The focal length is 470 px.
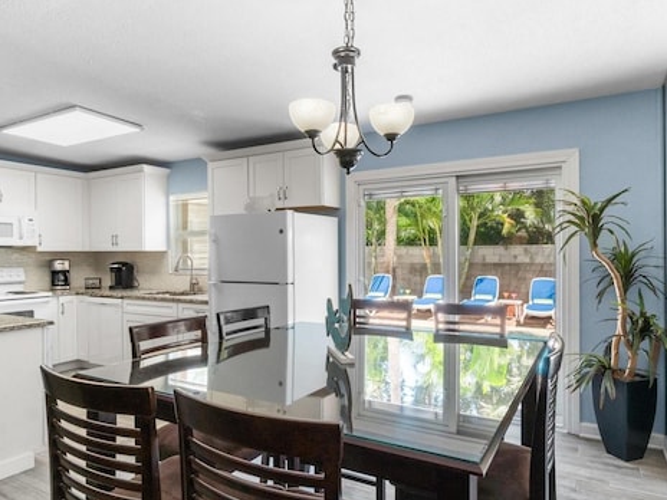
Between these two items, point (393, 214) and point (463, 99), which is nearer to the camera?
point (463, 99)

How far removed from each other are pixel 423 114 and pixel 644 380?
2.32 meters

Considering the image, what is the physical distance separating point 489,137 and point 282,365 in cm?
257

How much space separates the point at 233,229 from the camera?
157 inches

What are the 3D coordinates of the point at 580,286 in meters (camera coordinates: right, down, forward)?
(1.74, 0.26, 3.29)

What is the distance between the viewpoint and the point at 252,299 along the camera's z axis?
3.85 m

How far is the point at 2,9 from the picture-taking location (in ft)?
6.99

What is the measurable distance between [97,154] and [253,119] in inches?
89.0

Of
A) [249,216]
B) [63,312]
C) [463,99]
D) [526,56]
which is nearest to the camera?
[526,56]

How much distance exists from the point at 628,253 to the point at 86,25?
11.0 ft

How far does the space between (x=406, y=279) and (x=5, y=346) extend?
2806mm

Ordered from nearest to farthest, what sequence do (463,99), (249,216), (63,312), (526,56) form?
(526,56) < (463,99) < (249,216) < (63,312)

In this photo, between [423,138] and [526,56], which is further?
[423,138]

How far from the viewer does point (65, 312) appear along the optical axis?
5180mm

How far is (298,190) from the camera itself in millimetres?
4103

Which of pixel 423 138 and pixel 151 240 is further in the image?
pixel 151 240

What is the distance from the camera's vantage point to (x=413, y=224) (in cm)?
397

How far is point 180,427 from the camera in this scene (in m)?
1.06

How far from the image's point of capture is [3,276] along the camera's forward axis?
5.12 meters

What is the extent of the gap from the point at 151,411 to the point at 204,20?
1833 mm

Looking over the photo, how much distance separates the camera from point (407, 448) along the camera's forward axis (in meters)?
1.10

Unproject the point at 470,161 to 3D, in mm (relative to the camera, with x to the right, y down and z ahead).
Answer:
(1070, -688, 3656)

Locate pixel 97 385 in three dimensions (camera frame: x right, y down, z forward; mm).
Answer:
(-550, 316, 1117)
